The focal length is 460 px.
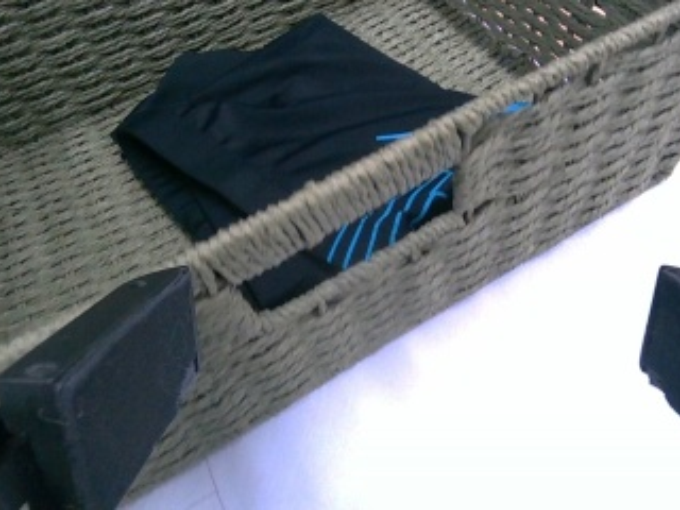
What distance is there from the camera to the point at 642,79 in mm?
163

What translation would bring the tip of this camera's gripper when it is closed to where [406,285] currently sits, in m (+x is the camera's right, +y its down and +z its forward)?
(0.010, 0.006, 0.076)

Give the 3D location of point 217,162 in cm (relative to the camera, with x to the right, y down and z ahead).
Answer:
(-6.4, -4.9, 25.2)

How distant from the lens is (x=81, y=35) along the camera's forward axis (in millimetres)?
300

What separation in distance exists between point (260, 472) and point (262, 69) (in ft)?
0.756

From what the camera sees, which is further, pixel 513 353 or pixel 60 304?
pixel 60 304

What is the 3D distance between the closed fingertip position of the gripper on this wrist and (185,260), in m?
0.058

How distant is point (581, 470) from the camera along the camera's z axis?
0.183m

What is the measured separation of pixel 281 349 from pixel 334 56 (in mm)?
207

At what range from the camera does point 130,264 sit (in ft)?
0.876

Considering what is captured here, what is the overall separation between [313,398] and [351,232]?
0.259 feet

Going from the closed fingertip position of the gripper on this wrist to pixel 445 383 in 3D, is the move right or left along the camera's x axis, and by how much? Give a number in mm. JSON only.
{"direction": "right", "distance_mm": 31}

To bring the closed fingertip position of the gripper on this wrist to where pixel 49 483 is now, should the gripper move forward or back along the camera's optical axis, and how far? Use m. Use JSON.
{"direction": "back", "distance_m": 0.051}

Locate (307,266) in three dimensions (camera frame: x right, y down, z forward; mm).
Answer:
(-15, 6, 224)

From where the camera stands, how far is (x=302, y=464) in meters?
0.203

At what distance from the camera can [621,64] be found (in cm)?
15.2

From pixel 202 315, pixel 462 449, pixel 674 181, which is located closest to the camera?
pixel 202 315

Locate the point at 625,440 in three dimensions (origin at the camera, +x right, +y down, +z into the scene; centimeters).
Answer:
(12.1, 7.9, 18.6)

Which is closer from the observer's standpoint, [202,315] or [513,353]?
[202,315]

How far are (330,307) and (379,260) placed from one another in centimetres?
2.6

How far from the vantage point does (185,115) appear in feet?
0.890

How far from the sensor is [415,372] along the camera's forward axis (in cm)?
21.5

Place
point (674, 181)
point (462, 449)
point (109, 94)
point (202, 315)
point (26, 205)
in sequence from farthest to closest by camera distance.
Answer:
point (109, 94)
point (26, 205)
point (674, 181)
point (462, 449)
point (202, 315)

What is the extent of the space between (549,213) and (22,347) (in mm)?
195

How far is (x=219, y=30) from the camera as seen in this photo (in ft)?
1.103

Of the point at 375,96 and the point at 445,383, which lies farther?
the point at 375,96

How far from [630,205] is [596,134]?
90 mm
